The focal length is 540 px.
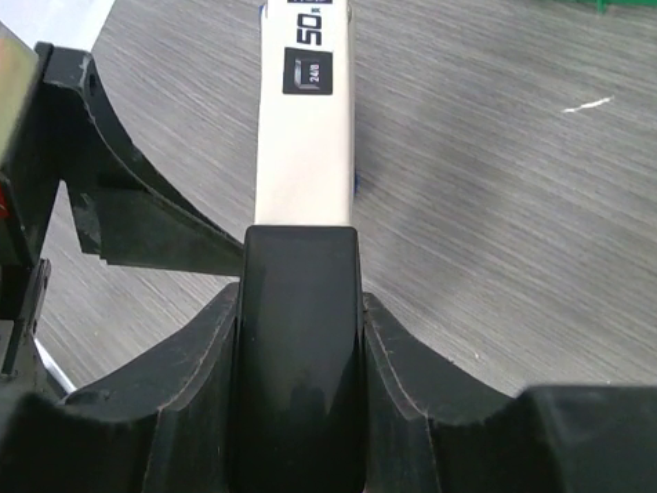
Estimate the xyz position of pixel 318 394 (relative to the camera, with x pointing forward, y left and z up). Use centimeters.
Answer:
(11.1, 0.2, -3.0)

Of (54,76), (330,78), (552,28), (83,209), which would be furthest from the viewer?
(552,28)

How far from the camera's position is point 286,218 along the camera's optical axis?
125 millimetres

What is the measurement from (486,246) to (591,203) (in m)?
0.059

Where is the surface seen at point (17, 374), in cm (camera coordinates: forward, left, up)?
(16.7, 9.9, -4.1)

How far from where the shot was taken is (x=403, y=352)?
99 mm

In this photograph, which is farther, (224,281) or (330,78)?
(224,281)

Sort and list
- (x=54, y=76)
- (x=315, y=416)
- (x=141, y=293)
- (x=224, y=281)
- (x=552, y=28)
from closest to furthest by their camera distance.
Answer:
(x=315, y=416), (x=54, y=76), (x=552, y=28), (x=224, y=281), (x=141, y=293)

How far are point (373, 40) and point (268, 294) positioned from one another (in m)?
0.290

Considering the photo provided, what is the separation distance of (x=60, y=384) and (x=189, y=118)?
26.2 centimetres

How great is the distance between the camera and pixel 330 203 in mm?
127

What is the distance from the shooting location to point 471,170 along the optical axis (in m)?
0.322

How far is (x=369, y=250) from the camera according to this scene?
34.7cm

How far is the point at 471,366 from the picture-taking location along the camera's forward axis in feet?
1.012

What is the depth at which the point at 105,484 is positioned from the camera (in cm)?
5.3

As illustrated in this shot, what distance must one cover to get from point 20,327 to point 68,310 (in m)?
0.337

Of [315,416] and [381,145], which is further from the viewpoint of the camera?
[381,145]

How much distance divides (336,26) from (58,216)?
43.6cm

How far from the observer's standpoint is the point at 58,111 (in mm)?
174

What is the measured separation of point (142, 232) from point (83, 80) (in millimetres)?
73

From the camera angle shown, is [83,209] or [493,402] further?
[83,209]

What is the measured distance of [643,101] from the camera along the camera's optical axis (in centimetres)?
28.4

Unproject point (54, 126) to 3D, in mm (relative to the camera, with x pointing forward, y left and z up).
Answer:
(179, 93, 41)
